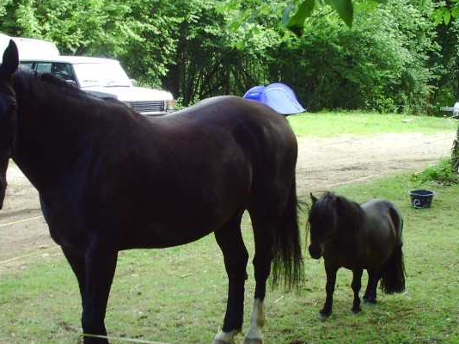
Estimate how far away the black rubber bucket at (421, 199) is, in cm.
967.2
